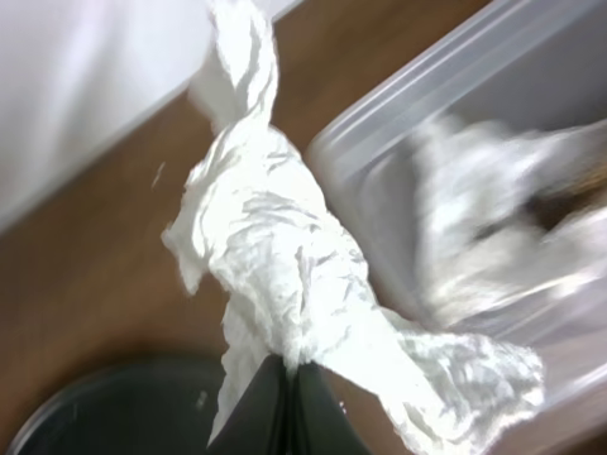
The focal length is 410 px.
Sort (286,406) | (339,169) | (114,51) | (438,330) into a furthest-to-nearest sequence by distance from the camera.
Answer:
(339,169) > (438,330) > (114,51) > (286,406)

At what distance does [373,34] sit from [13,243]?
378 mm

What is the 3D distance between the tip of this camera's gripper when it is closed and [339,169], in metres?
0.253

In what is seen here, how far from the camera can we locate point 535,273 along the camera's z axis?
27.5cm

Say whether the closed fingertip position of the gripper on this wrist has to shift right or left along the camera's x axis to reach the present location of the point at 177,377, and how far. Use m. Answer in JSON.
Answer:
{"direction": "left", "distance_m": 0.102}

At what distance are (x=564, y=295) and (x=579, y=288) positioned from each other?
1.2cm

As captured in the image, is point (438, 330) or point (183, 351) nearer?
point (438, 330)

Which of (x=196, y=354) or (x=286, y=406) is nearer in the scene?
(x=286, y=406)

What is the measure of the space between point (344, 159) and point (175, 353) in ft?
0.707

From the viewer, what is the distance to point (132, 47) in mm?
283

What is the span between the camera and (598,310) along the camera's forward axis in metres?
0.300

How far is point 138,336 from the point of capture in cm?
35.1

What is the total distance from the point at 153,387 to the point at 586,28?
17.49 inches

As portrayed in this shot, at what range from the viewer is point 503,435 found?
0.304m

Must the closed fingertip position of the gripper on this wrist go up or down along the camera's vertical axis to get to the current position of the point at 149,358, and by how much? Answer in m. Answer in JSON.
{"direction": "down", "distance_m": 0.078}

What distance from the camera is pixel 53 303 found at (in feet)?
1.198

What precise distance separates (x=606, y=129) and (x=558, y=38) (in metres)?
0.078

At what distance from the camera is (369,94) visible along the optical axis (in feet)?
1.104

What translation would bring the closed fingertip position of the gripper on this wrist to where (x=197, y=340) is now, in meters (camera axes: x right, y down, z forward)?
(-0.085, 0.061, 0.248)

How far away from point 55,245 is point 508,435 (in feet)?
1.340

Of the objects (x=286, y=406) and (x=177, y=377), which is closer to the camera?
(x=286, y=406)

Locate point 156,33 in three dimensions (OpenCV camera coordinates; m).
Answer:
(-0.104, -0.138, 0.285)

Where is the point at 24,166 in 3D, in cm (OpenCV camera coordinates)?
(-22.9, -5.0, 32.5)

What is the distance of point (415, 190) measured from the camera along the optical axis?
12.60 inches

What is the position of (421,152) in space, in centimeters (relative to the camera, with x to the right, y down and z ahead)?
(9.1, -5.8, 32.2)

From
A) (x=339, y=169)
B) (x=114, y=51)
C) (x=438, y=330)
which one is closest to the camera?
(x=114, y=51)

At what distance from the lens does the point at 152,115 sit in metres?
0.363
